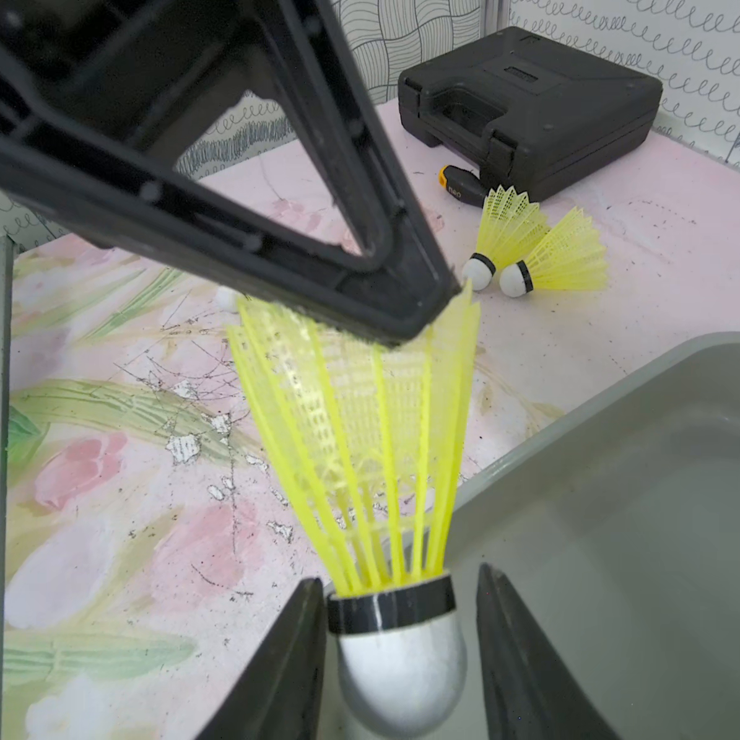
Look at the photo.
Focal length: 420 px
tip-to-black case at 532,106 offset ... 13.1 centimeters right, then 11.4 centimeters up, then 41.3 centimeters forward
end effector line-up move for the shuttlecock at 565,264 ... 13.1 centimeters right, then 0.4 centimeters up
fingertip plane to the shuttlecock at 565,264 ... 26.6 centimeters
